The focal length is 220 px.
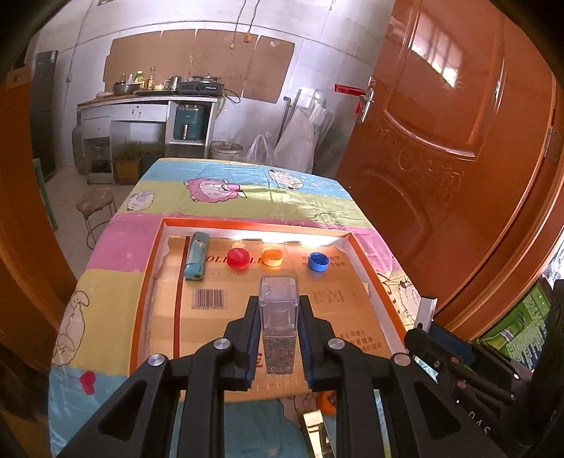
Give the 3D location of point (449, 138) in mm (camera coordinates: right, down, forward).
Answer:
(513, -328, 442)

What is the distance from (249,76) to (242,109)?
0.334 metres

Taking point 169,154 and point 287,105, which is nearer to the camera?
point 169,154

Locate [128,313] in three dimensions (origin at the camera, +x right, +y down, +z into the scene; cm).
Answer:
(-16.5, 7.3, 18.6)

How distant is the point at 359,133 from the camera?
2.890ft

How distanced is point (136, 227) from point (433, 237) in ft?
2.420

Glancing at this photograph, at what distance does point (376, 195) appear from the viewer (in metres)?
0.794

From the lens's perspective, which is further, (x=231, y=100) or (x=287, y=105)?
(x=287, y=105)

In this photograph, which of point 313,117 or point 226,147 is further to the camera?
point 226,147

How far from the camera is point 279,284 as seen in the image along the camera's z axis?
121mm

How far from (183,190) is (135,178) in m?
1.506

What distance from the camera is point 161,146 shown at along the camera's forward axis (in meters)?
1.469

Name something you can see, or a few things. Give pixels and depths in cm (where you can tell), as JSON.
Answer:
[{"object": "blue cap", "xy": [318, 261], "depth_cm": 31.0}, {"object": "red cap", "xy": [238, 258], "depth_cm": 27.4}, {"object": "teal lighter", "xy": [196, 259], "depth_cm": 25.0}, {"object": "cartoon-sheep tablecloth", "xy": [226, 190], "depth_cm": 43.0}, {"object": "orange cap", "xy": [272, 256], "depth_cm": 29.3}, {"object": "brown door", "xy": [458, 141]}]

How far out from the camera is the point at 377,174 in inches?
30.98

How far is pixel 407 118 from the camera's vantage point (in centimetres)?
59.2

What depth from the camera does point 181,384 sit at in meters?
0.064

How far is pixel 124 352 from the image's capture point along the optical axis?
15.3 cm

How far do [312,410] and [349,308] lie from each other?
0.143 metres
